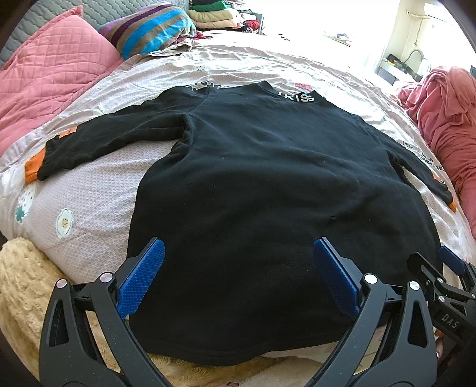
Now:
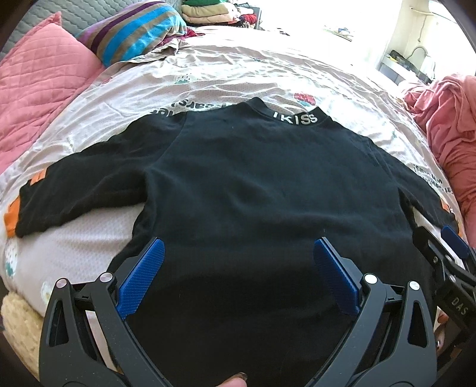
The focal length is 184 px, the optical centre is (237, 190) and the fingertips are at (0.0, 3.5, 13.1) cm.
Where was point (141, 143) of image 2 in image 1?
[174, 103]
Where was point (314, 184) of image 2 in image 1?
[314, 138]
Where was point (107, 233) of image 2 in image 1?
[144, 158]
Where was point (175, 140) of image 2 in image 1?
[203, 102]
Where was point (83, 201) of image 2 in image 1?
[122, 136]
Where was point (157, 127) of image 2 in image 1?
[187, 93]
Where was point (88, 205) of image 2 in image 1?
[129, 139]
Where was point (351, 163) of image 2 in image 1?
[344, 130]
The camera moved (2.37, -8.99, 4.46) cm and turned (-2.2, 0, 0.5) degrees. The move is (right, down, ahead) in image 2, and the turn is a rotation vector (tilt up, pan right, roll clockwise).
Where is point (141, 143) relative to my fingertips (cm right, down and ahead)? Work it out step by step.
Same point in image 1: (174, 103)
Lens distortion: too large to triangulate
Depth by eye ≈ 21.7 cm
Right of the camera ≈ -12.9 cm
Down from the camera ≈ -6.3 cm
Offset = (right, down, depth) - fingertips = (-12.9, -6.3, 21.7) - (0.0, 3.5, 13.1) = (-12.9, -9.8, 8.6) cm
Between the fingers? no
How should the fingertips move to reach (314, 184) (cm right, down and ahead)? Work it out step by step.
Same point in image 1: (314, 138)
Lens distortion: too large to triangulate
Depth by eye ≈ 22.6 cm
Right of the camera ≈ 10.1 cm
Down from the camera ≈ -0.7 cm
Offset = (right, down, depth) - fingertips = (10.1, -0.7, 22.6) - (0.0, 3.5, 13.1) = (10.1, -4.2, 9.5) cm
Between the fingers? no
